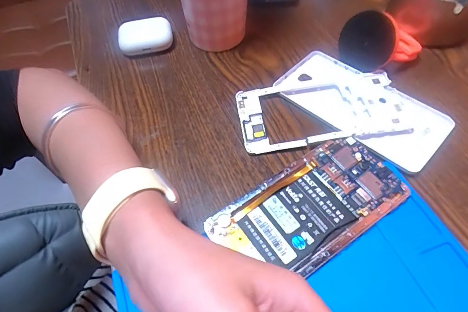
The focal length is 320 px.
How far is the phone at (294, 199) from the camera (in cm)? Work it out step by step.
Edges: (238, 252), (381, 159)
Actual size across the line of sight ~ 12.7 cm
Size in the image = sqrt((381 - 238)**2 + (252 - 159)**2) = 171 px
Distance from the camera = focal length * actual size / size in the image = 320 * 12.7 / 171 = 23.8 cm
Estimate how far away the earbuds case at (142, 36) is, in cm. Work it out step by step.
Edges: (118, 41), (172, 32)
Actual size across the line of sight ~ 6.2 cm
Size in the image = sqrt((172 - 118)**2 + (41 - 32)**2) = 55 px
Distance from the camera = focal length * actual size / size in the image = 320 * 6.2 / 55 = 36.1 cm
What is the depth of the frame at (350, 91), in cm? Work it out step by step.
Edges: (240, 123), (399, 101)
Actual size across the line of sight ~ 14.5 cm
Size in the image = sqrt((399 - 240)**2 + (123 - 101)**2) = 161 px
Distance from the camera = focal length * actual size / size in the image = 320 * 14.5 / 161 = 28.8 cm
